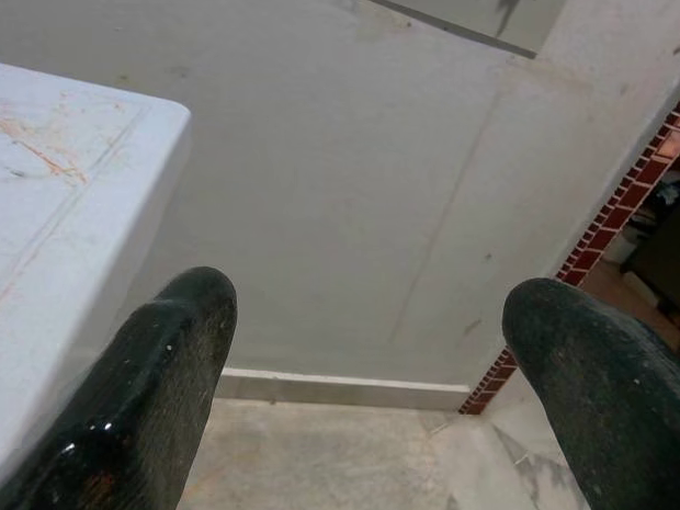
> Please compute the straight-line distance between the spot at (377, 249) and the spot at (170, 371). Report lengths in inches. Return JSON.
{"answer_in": 30.5}
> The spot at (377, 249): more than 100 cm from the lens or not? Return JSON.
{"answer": false}
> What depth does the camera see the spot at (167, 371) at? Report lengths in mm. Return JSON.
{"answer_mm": 64}
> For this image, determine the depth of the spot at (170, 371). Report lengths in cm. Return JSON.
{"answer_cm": 6.5}
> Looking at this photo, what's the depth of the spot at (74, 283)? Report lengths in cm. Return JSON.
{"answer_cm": 19.4}
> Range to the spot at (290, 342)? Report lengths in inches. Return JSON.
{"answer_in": 37.1}
